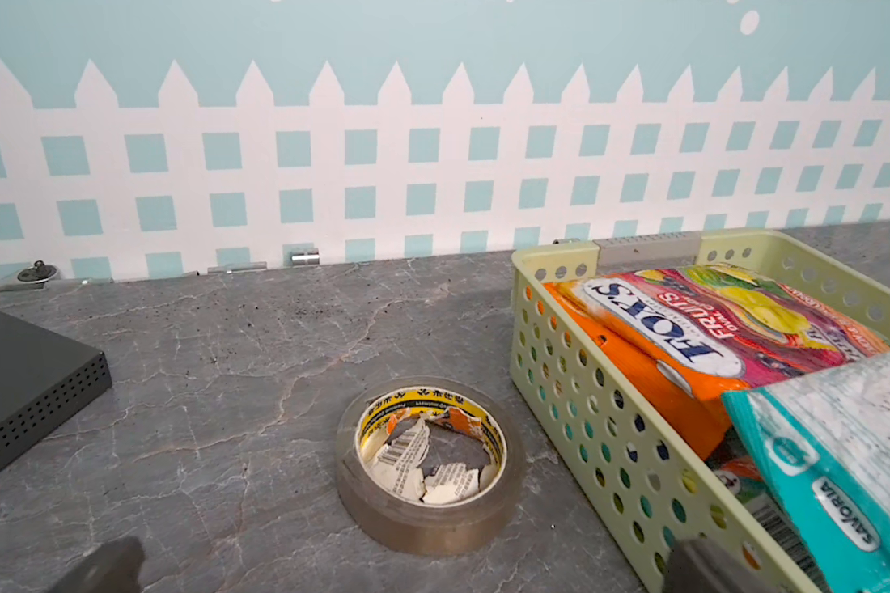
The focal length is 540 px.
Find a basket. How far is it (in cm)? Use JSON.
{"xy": [661, 500], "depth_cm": 22.3}
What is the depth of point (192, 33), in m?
0.424
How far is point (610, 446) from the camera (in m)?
0.254
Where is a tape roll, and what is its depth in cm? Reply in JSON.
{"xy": [429, 531], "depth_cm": 24.6}
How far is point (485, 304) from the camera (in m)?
0.444
